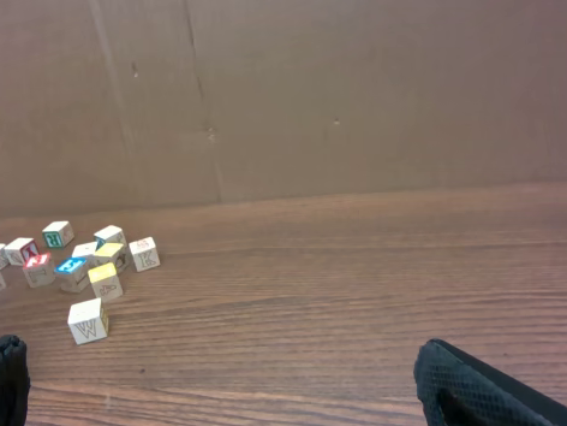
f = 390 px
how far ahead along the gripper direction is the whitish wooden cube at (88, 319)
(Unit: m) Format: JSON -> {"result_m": 0.230}
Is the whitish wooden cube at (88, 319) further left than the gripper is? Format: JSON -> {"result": true}
